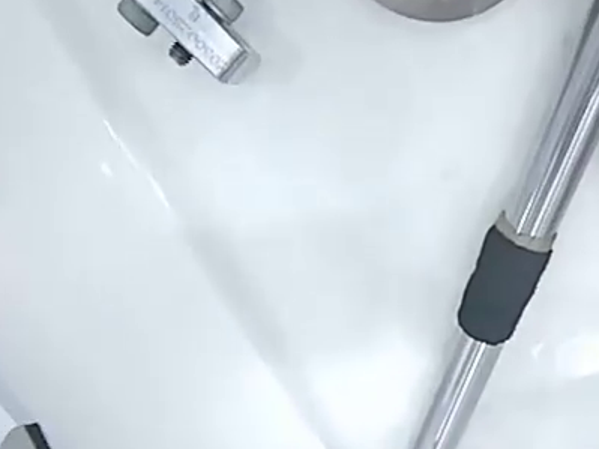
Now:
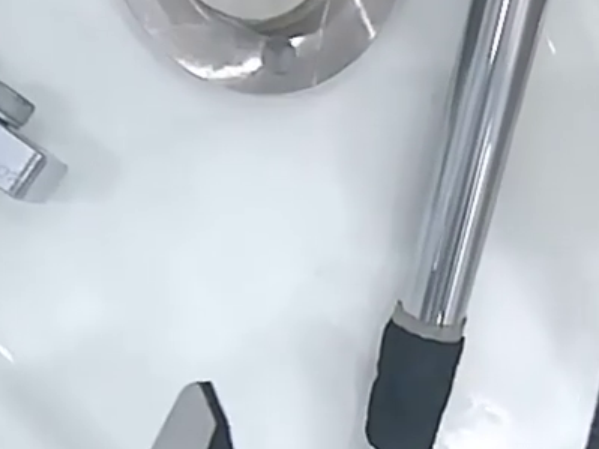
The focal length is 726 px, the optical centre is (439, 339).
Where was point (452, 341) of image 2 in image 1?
[541, 251]
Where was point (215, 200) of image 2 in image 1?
[371, 102]
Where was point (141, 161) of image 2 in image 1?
[319, 61]
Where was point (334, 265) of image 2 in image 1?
[458, 171]
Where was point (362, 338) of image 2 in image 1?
[469, 234]
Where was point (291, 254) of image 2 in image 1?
[425, 156]
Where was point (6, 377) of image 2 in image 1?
[191, 217]
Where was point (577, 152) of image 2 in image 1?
out of view
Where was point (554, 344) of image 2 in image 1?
out of view
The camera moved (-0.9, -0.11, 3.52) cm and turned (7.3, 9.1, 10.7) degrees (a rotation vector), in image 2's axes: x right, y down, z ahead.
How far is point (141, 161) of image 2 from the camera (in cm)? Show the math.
In image 1: (319, 61)
Lens distortion: small
Corrected for the turn = (319, 61) rotated by (-7.3, -9.1, -10.7) degrees = (162, 190)
Disparity in y = 190 - 161 = 29 px
Pixels from centre = 190 - 339 = -149 px
Depth = (focal length * move down - pixels from centre * move ahead) / disparity = (726 * (-0.11) - (-149) * 3.52) / 29 = (-79.86 - (-524.48)) / 29 = 444.62 / 29 = 15.3 cm
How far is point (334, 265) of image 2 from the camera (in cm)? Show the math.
In image 1: (458, 171)
Lens distortion: small
Corrected for the turn = (458, 171) rotated by (-7.3, -9.1, -10.7) degrees = (321, 275)
Disparity in x = 321 - 334 = -13 px
Pixels from centre = 321 - 439 = -118 px
Depth = (focal length * move right - pixels from centre * move ahead) / disparity = (726 * (-0.9) - (-118) * 3.52) / (-13) = (-653.4 - (-415.36)) / (-13) = -238.04 / (-13) = 18.3 cm
